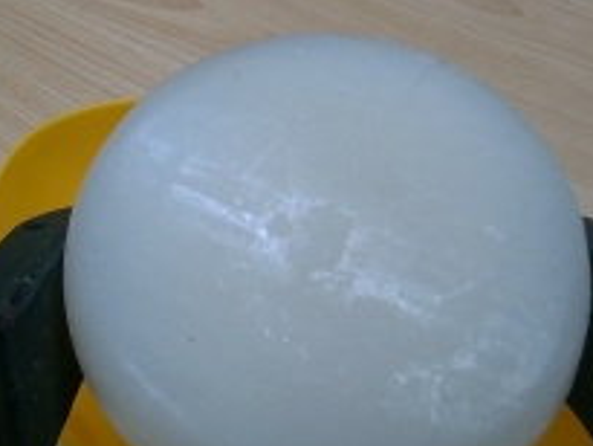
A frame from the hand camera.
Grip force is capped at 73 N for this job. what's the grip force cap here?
73 N

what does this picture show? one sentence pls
A close-up of a rounded, pale, scuffed object between dark gripper parts, with a yellow item and a wood-grain surface behind it.

Between point (383, 406) and point (13, 79), which is further from where the shot was taken? Answer in a sentence.
That's point (13, 79).

Not the pixel distance, the real one: how far is the white dome-shaped shell at (325, 276) from point (357, 27)? Tell me briefly.
0.166 m or so.

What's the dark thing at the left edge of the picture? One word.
Gripper

I'd like to know which is nearer the camera: the point at (65, 163) or the white dome-shaped shell at (325, 276). Answer in a sentence.
That would be the white dome-shaped shell.

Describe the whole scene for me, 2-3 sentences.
A smooth, rounded, whitish object with scuffs and shiny streaks fills most of the view. Dark gripper parts show at the left and right edges, and something yellow with a curved rim sits behind or under it. The surface in the background has a light wood grain.

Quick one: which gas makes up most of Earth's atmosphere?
Nitrogen

From the camera, how far is point (180, 24)? Tell me briefly.
Looks like 0.217 m.

